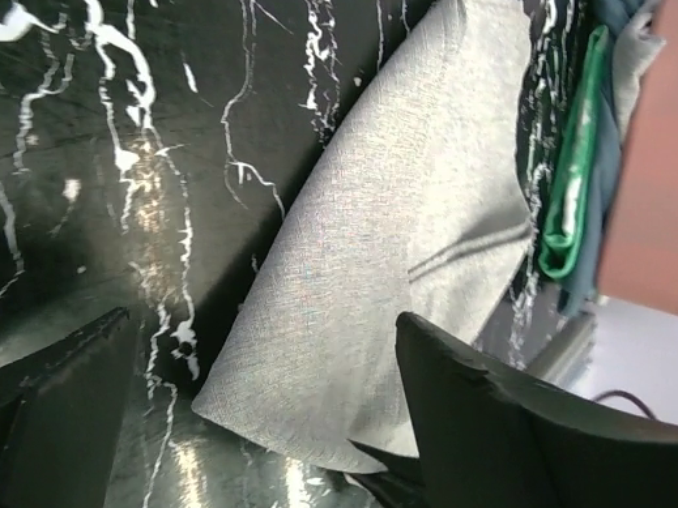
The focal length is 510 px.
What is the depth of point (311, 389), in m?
0.24
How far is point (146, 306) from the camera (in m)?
0.18
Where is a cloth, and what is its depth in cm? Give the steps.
Pixel: (563, 233)
Edges: (553, 279), (607, 27)
Span in the image = sqrt((607 - 553)**2 + (279 - 27)**2) = 258 px
Actual span ~ 24.5 cm
Distance = focal length * actual span / span in the image = 510 * 24.5 / 258 = 48.4 cm
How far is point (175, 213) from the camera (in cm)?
18.8
